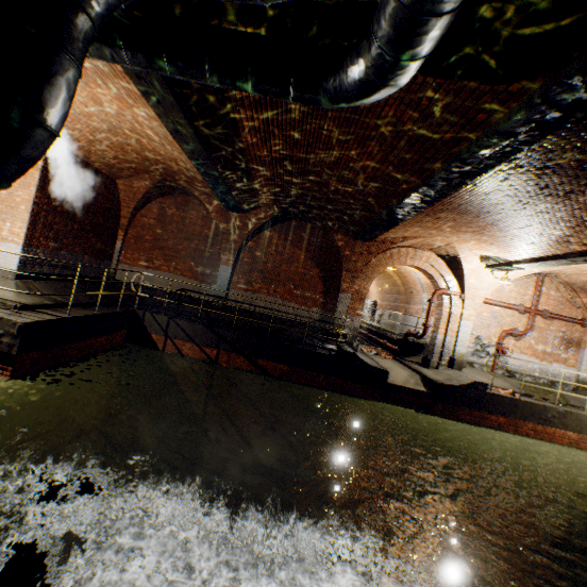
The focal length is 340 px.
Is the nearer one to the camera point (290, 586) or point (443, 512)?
point (290, 586)

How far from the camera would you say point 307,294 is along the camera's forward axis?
14114mm

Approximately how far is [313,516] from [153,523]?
4687 millimetres

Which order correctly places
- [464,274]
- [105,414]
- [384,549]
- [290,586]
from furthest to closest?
[464,274] > [105,414] > [384,549] > [290,586]

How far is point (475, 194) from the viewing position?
23.3 feet

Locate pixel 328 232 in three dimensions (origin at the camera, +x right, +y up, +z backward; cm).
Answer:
(133, 243, -1341)

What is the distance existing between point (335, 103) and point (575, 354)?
1585cm

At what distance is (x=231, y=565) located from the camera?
28.7 ft

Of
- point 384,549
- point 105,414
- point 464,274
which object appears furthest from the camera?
point 464,274

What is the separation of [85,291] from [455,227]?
12078mm

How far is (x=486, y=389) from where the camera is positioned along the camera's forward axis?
470 inches

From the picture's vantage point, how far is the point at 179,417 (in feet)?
38.7

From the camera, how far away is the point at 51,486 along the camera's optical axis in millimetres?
8673

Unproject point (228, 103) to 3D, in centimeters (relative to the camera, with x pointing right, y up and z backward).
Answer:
(-110, 317, -553)

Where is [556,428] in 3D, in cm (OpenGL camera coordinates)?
(886, -452, -1203)

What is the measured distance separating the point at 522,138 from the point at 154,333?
36.6 ft

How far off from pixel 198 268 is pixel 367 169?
8.93 metres

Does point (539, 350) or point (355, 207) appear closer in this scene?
point (355, 207)

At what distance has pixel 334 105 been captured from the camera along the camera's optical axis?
3.99 meters

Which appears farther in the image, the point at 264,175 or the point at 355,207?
the point at 355,207

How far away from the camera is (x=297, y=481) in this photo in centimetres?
1170

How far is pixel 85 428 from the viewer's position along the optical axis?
1023 cm

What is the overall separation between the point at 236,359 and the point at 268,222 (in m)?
5.78
